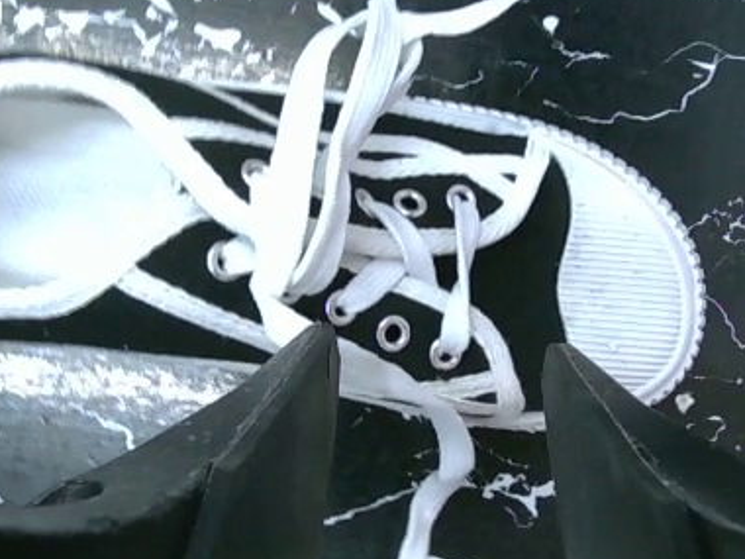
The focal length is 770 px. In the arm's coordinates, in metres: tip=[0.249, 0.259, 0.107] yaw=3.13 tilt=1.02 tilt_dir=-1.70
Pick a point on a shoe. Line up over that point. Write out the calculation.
Shoe: pixel (16, 199)
Going straight down, the gripper lands at: (402, 362)
Offset right in the image ≈ -0.100 m
Offset up in the image ≈ 0.043 m
Image right, in the arm's axes = (cos(yaw), sin(yaw)) = (cos(3.13), sin(3.13)) = (-1.000, 0.012)
Image up, in the arm's axes = (-sin(yaw), cos(yaw)) = (-0.012, -1.000)
Move = offset right · image right + offset up · image up = -0.100 · (-1.000, 0.012) + 0.043 · (-0.012, -1.000) = (0.099, -0.044) m
New position = tip + move = (0.249, 0.259) + (0.099, -0.044) = (0.348, 0.215) m
Length of the move = √(0.099² + (-0.044)²) = 0.108 m
Lined up to begin with (within 0.02 m)? 0.108 ≥ 0.02, so no
